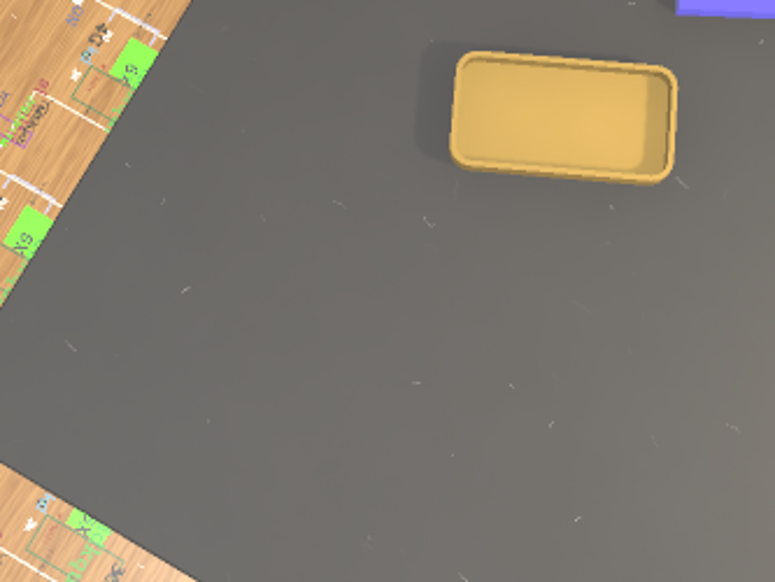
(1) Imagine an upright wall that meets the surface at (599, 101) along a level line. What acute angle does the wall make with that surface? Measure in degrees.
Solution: 90°
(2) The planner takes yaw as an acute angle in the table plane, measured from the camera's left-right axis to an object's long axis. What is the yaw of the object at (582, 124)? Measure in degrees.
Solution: 5°
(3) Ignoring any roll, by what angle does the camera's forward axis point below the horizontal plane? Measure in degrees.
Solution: 84°
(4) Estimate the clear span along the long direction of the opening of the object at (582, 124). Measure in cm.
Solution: 12.6 cm
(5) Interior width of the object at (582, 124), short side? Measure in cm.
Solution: 6.4 cm
